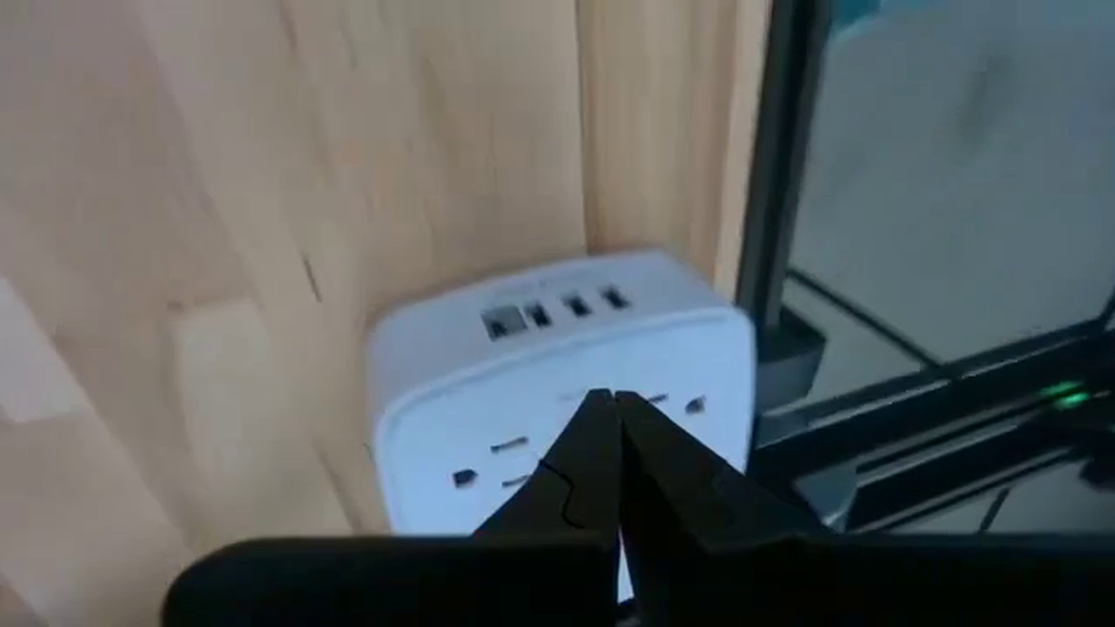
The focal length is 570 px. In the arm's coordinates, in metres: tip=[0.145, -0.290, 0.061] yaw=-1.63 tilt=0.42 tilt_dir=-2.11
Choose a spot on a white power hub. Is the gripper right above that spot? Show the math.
White power hub: pixel (558, 392)
Spot straight below the gripper: (493, 247)
Gap right in the picture ≈ 0.006 m
Gap up in the picture ≈ -0.029 m
Picture right, in the arm's axes = (cos(yaw), sin(yaw)) = (cos(-1.63), sin(-1.63)) = (-0.059, -0.998)
Picture up, in the arm's axes = (-sin(yaw), cos(yaw)) = (0.998, -0.059)
Move = gap right × picture right + gap up × picture up = 0.006 × (-0.059, -0.998) + (-0.029) × (0.998, -0.059) = (-0.029, -0.004) m
Goal = tip + move = (0.145, -0.290) + (-0.029, -0.004) = (0.116, -0.294) m
Length of the move = √((-0.029)² + (-0.004)²) = 0.029 m
Lined up (within 0.02 m)? 0.029 ≥ 0.02, so no
